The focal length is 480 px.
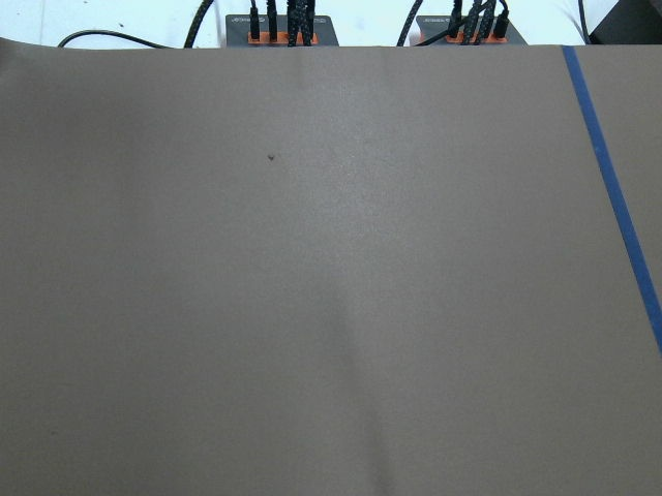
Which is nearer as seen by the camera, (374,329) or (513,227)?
(374,329)

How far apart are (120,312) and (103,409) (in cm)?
4.6

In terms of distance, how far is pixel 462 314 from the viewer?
0.868 ft

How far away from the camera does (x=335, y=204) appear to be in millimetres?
277

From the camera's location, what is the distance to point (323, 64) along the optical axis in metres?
0.309

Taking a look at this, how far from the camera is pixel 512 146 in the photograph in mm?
308

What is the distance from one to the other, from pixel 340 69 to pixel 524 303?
0.184m

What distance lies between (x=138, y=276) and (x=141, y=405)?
0.210 feet

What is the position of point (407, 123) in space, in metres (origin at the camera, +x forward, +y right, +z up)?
(0.302, 0.047, 0.078)

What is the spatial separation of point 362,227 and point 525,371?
0.388 feet

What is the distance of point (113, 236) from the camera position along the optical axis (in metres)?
0.252

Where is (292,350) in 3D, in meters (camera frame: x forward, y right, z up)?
(0.245, -0.021, -0.054)

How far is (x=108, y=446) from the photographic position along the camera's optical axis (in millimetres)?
217

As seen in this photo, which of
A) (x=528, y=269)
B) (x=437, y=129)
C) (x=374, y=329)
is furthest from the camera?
(x=437, y=129)

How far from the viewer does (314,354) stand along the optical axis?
0.246 m

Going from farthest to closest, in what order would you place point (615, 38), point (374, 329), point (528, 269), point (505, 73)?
point (615, 38)
point (505, 73)
point (528, 269)
point (374, 329)

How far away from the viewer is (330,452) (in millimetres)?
231

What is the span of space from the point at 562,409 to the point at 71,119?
0.314 meters

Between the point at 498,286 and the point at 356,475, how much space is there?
0.128 metres

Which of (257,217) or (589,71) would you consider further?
(589,71)

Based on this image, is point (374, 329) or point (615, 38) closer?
point (374, 329)

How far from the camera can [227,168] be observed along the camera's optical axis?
275 millimetres

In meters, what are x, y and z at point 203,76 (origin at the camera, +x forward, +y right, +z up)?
(0.293, -0.079, 0.104)
